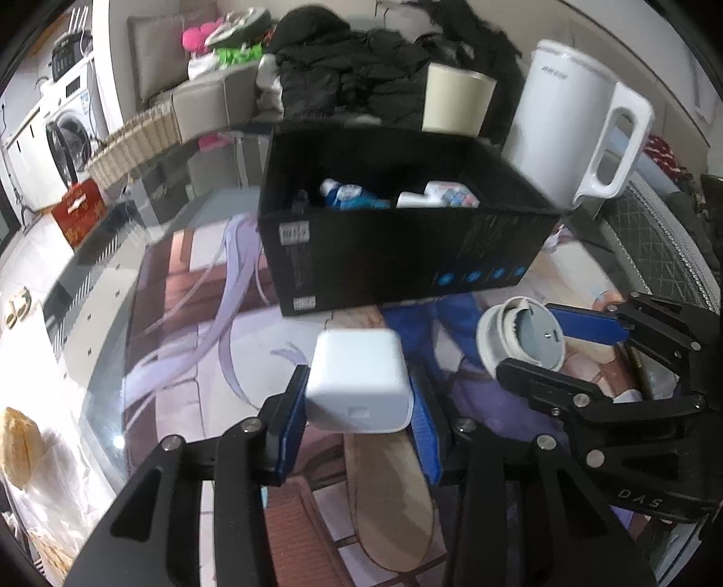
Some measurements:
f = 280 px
Input: distance from camera to the white charger at (x=357, y=386)? Use cm. A rough figure will do.
Output: 10
Input: How much jaw opening does the white charger at (x=357, y=386) require? Use cm. A rough figure will do.
Output: 4
Input: Which one's further back, the wicker basket at (x=149, y=133) or the box at (x=330, y=259)?
Output: wicker basket
